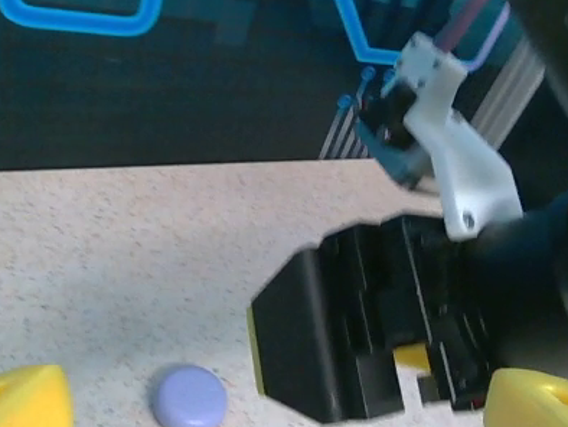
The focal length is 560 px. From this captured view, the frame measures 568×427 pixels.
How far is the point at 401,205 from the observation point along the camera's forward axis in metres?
0.705

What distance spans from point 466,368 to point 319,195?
18.95 inches

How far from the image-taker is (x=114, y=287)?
44.7 centimetres

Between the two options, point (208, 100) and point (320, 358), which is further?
point (208, 100)

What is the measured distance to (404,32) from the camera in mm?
655

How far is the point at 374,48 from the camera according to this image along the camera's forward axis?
25.49 inches

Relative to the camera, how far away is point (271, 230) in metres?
0.576

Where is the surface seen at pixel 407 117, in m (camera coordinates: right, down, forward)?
(0.048, -0.037, 0.217)

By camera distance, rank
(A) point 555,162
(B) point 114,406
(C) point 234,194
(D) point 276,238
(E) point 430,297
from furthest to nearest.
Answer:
(A) point 555,162, (C) point 234,194, (D) point 276,238, (B) point 114,406, (E) point 430,297

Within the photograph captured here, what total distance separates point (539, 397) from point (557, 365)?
106mm

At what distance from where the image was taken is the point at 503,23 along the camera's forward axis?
730mm

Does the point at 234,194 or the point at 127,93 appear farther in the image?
the point at 234,194

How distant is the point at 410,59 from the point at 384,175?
0.548 m

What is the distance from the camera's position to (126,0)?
46.7 centimetres

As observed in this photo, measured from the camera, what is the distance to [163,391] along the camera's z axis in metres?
0.369

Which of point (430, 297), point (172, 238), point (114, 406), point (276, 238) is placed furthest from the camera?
point (276, 238)

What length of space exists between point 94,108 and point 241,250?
19.2 centimetres

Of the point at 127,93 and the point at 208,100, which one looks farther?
the point at 208,100

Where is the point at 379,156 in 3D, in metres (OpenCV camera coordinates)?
(0.039, -0.024, 0.231)

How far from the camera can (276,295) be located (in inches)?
8.17

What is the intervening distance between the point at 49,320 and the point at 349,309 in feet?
0.947

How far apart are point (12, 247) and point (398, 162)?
346mm

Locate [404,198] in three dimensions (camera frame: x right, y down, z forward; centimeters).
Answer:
(15.3, -2.0, 72.0)
